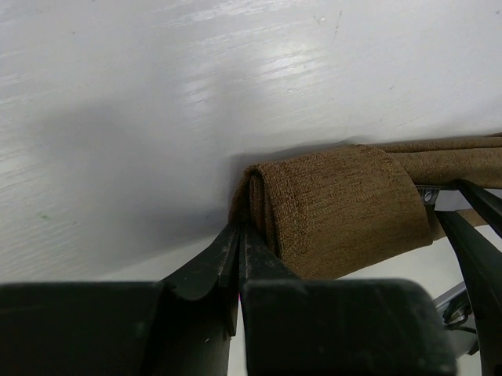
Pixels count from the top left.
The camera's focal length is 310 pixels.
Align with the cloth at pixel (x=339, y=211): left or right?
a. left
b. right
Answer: b
